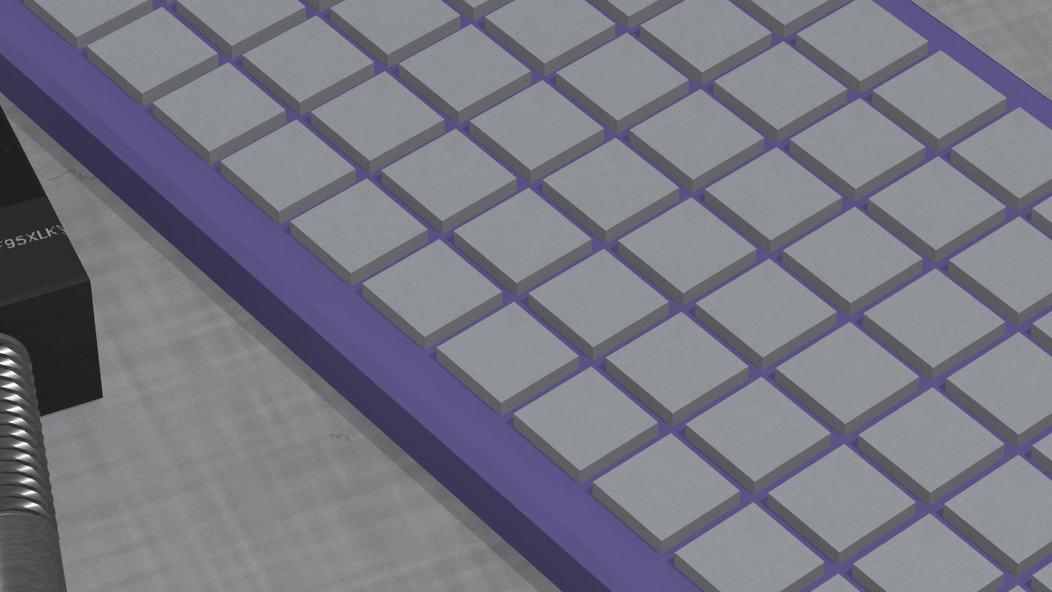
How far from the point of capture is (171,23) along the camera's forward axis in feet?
2.316

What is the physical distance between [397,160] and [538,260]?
0.036 metres

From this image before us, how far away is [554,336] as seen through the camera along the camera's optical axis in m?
0.651

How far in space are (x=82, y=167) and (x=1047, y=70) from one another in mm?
170

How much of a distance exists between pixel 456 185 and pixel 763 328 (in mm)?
60

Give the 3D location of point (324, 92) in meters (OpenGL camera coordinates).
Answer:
(-0.034, 0.035, -0.694)

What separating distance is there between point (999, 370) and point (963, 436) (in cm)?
1.6

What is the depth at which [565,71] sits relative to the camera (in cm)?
69.7

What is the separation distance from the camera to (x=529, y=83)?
2.291 feet

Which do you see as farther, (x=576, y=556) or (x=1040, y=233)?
(x=1040, y=233)

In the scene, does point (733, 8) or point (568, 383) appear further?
point (733, 8)

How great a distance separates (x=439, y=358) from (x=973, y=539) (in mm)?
90

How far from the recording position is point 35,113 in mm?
708

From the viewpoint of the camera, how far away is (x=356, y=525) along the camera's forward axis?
64.6 cm

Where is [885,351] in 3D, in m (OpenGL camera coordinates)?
(0.057, -0.009, -0.649)

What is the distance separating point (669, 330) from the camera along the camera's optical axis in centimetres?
65.2

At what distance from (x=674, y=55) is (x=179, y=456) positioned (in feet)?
0.374

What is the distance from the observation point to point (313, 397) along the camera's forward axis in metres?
0.666

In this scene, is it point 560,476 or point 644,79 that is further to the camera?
point 644,79

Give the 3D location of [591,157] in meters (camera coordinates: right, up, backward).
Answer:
(0.011, 0.023, -0.681)

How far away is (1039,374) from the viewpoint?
645 millimetres
